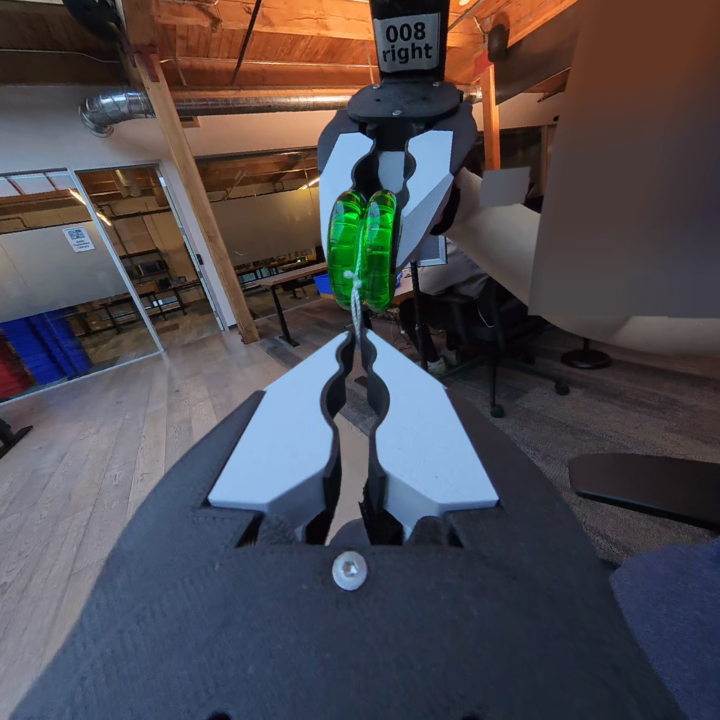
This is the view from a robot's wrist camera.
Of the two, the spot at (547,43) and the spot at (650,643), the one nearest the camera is the spot at (650,643).
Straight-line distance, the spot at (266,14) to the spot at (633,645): 4.90m.
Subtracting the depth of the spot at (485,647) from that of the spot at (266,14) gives 3.11m.
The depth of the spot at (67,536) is 1.41m.
